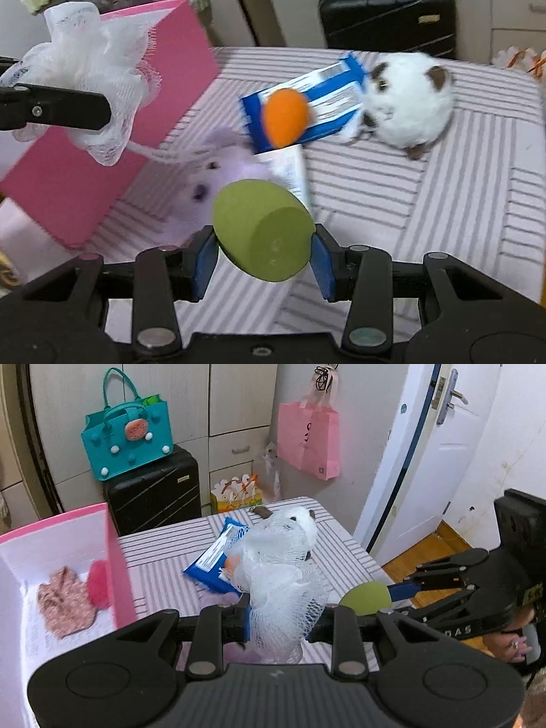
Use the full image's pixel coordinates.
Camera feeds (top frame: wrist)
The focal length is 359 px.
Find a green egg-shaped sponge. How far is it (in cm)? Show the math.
Location: (265, 237)
Edge pixels: (253, 276), (271, 182)
Span in the image = √((271 − 253)² + (276 − 182)²) = 96 px
True span ≈ 3.9 cm
Distance = focal length × true span / span in the image = 359 × 3.9 / 96 = 14.6 cm
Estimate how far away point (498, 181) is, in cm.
22.0
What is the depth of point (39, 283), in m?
0.07
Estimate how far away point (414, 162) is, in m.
0.26
